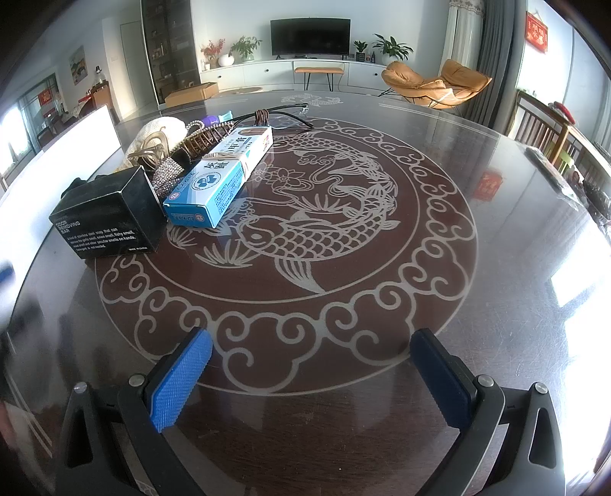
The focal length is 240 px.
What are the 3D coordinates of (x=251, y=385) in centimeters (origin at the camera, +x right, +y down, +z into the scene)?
(-2.8, 5.8, 9.9)

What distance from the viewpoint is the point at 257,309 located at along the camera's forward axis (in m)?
0.12

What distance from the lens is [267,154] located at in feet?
0.72

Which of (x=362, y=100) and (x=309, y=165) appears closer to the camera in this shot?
(x=309, y=165)

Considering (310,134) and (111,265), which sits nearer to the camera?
(111,265)

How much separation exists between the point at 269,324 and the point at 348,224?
86 mm

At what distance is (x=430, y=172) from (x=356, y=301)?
171 millimetres

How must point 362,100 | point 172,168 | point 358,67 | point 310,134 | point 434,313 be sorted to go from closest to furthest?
point 434,313 < point 172,168 < point 310,134 < point 362,100 < point 358,67

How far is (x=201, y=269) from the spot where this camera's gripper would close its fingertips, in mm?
76

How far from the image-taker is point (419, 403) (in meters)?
0.09

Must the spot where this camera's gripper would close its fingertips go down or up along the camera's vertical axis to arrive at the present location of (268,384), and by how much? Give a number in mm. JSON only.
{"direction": "down", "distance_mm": 21}

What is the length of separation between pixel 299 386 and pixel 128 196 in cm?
14.7

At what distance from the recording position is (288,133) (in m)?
0.25

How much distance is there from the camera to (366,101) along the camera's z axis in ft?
1.16

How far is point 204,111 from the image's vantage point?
388 mm

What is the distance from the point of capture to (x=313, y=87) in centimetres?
210.4

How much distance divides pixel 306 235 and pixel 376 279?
0.175ft

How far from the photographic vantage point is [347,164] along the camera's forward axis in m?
0.21

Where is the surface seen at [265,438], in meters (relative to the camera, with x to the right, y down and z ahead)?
(-0.020, 0.080, 0.084)

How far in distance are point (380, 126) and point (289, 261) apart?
0.827 ft

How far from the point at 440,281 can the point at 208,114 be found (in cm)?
48.0

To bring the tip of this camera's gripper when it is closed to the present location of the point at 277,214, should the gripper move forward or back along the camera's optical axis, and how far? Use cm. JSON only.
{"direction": "forward", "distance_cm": 3.5}

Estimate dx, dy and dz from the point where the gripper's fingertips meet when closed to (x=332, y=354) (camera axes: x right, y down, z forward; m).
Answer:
(0.010, 0.008, -0.021)

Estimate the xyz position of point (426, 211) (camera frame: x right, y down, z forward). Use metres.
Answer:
(0.094, -0.041, 0.169)

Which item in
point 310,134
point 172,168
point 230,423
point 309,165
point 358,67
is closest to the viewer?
point 230,423

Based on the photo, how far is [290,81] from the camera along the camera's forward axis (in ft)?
6.82
